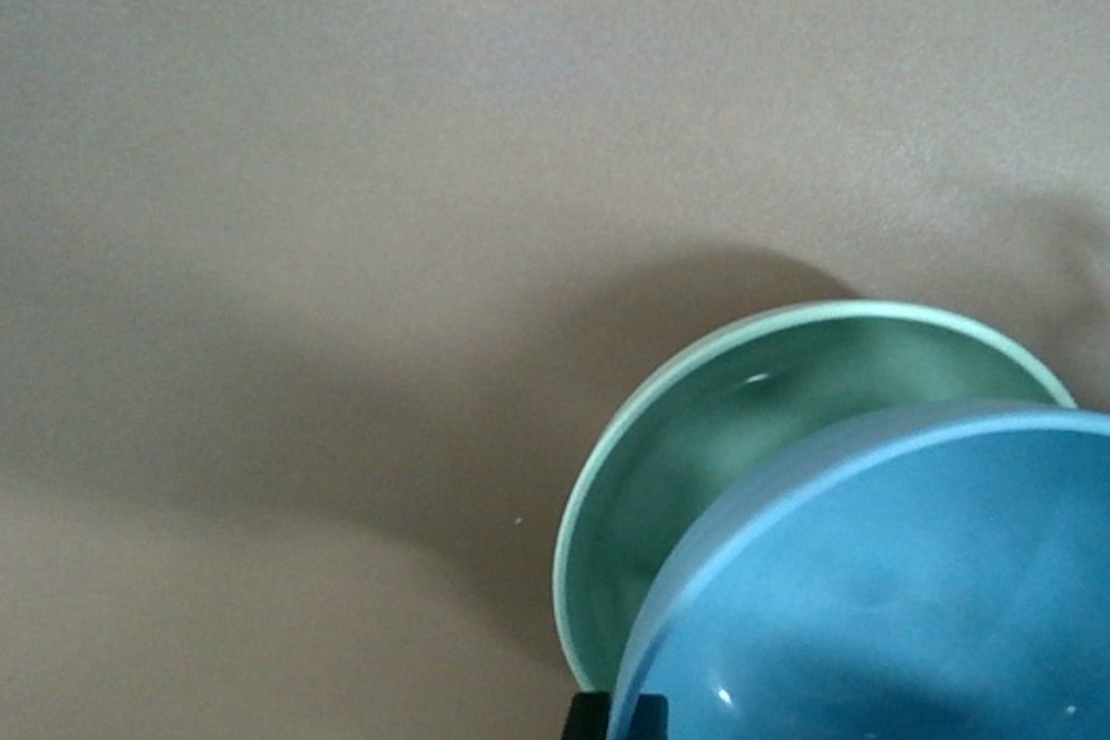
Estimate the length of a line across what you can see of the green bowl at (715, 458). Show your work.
True span ≈ 10.7 cm
Edges: (552, 577), (973, 320)
Span in pixels = sqrt((973 - 552)^2 + (577 - 320)^2) = 493 px
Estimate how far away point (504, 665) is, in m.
0.255
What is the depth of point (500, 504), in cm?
23.4
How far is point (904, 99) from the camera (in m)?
0.203
